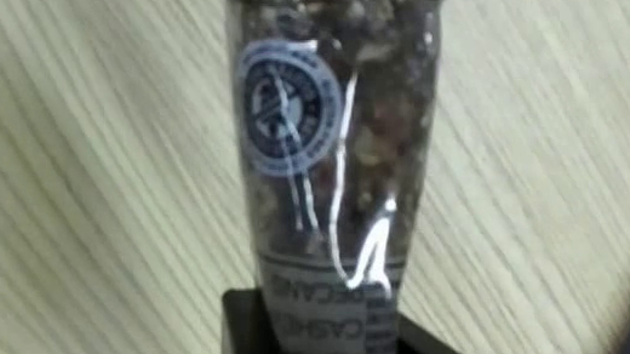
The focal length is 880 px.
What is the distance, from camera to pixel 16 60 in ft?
0.744

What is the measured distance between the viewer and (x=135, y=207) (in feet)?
0.816

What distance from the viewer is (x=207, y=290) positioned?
0.263m

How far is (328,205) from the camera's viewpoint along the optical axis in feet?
0.458

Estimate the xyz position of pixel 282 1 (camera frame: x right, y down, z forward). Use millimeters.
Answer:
(-5, -25, 131)

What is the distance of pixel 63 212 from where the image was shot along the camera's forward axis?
0.244 meters

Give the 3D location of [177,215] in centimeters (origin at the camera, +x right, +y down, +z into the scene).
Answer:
(-4.0, 1.1, 25.3)

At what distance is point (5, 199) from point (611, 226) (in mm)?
182

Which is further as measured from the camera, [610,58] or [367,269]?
[610,58]

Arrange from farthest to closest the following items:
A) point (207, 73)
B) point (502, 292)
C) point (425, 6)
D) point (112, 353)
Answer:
point (502, 292)
point (112, 353)
point (207, 73)
point (425, 6)

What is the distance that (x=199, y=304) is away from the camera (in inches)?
10.40

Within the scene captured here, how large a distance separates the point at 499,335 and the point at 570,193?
4.9 cm

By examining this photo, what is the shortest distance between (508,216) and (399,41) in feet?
0.508

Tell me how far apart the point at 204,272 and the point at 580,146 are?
115 millimetres

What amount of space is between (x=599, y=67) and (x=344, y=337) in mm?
154

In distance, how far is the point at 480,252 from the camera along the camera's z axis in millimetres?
281

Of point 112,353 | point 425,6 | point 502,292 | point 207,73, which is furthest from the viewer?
point 502,292

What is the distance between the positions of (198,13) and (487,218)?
0.107 meters

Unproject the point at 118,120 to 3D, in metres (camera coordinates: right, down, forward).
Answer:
(-0.054, -0.016, 0.239)

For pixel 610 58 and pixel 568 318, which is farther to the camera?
pixel 568 318

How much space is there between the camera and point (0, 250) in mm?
243

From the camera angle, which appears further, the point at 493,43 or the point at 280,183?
the point at 493,43

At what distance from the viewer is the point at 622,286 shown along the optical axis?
0.976ft
